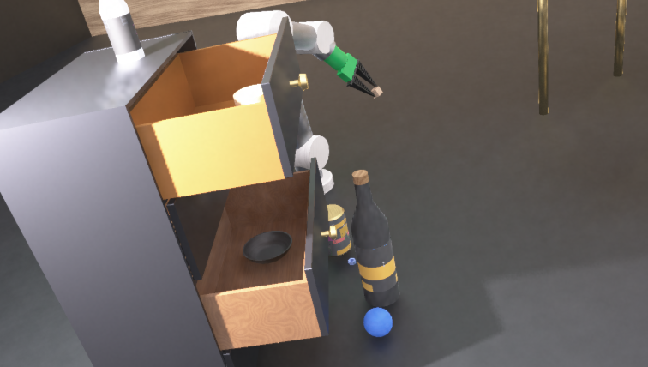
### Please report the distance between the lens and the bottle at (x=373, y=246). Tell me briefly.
The range from the camera to the bottle at (x=373, y=246) is 44 inches.

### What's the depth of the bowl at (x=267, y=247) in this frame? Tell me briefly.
The estimated depth of the bowl at (x=267, y=247) from the camera is 47 inches.

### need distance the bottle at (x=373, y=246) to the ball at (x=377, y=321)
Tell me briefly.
Going straight from the bottle at (x=373, y=246) to the ball at (x=377, y=321) covers 6 inches.

